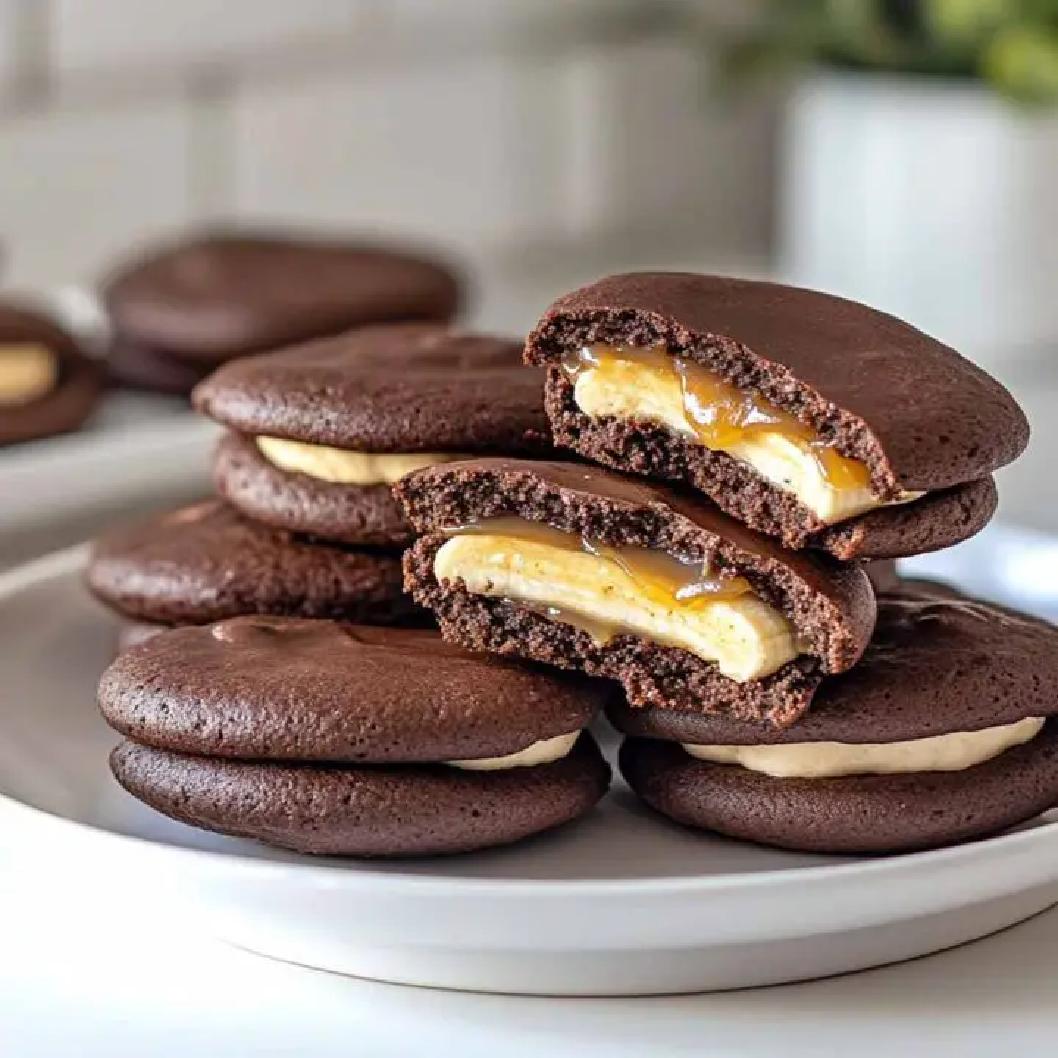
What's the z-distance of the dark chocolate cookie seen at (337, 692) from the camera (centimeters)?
45.0 centimeters
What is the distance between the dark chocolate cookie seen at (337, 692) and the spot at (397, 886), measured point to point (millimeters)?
39 millimeters
